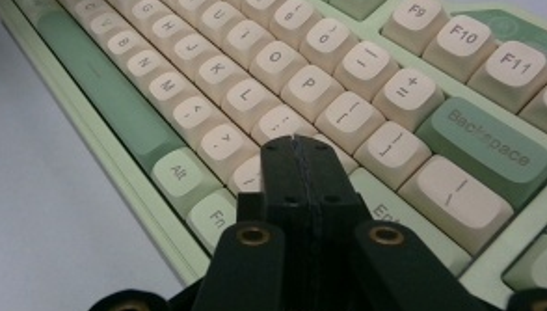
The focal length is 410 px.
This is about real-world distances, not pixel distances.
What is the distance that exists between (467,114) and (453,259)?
4.5 cm

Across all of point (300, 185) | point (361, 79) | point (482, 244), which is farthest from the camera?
point (361, 79)

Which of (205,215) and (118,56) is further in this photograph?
(118,56)

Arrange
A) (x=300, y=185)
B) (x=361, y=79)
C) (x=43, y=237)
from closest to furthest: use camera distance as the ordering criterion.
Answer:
1. (x=300, y=185)
2. (x=361, y=79)
3. (x=43, y=237)

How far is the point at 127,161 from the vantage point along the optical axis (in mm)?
152

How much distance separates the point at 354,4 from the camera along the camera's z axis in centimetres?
16.0

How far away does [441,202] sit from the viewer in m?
0.12

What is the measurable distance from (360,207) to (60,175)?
157 millimetres

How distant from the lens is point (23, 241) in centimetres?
16.9

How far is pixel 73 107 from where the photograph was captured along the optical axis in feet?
0.57

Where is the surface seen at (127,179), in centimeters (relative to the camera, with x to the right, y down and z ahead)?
(-5.5, 0.9, 14.9)

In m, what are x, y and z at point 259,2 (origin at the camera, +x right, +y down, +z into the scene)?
(-0.006, -0.065, 0.169)

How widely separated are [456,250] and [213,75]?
10.4cm

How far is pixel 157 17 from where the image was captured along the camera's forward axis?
18.2cm

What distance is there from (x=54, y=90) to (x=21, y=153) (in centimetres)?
3.9

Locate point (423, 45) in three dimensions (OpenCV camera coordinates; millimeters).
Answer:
(54, -39, 146)

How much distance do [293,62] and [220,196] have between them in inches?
2.28

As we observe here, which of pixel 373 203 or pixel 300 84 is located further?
pixel 300 84

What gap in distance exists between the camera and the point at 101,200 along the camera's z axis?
0.567 ft

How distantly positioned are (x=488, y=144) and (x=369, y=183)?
36 millimetres

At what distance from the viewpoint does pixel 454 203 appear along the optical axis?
11.7cm

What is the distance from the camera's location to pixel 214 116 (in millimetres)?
149

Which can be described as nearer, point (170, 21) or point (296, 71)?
point (296, 71)
